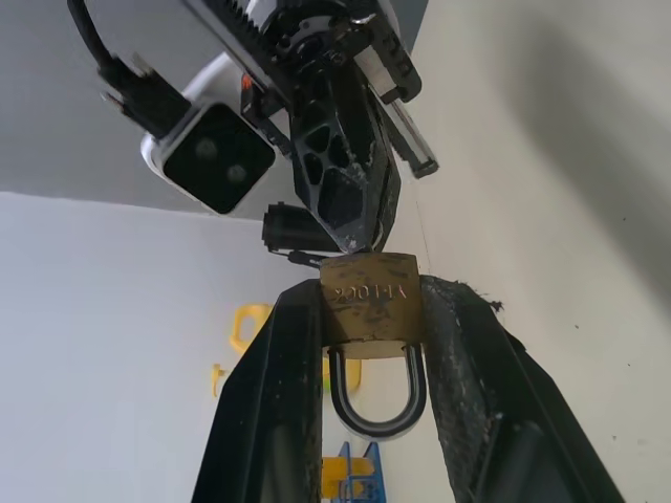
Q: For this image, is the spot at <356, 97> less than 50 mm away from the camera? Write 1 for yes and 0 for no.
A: 0
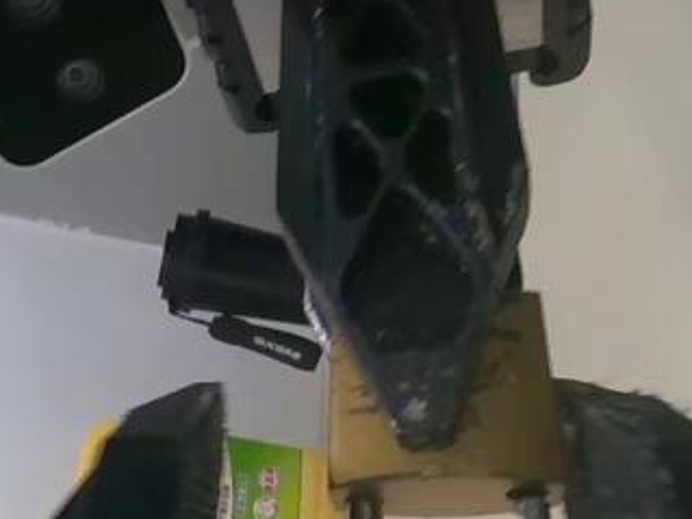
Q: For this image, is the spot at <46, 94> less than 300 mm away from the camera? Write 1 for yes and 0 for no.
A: 1
